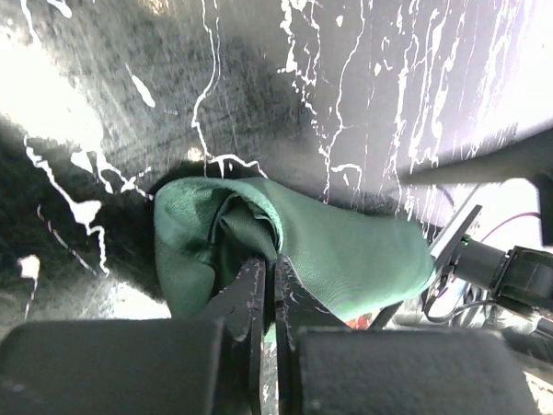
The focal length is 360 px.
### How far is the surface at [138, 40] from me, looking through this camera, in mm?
101 millimeters

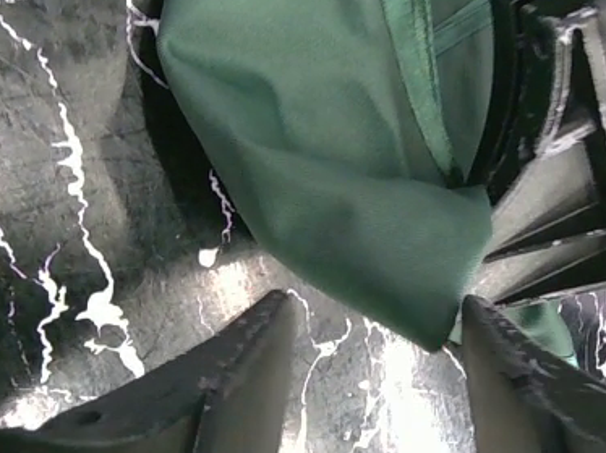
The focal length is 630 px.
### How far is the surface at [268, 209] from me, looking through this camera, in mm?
166 millimeters

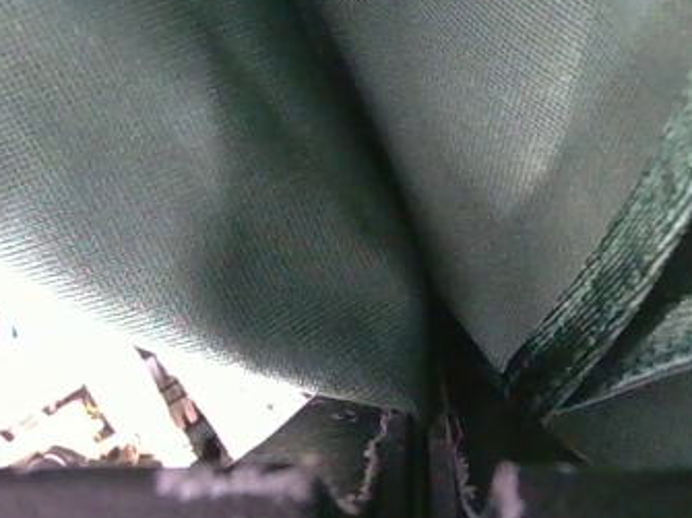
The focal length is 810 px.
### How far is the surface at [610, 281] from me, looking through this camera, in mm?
83 millimeters

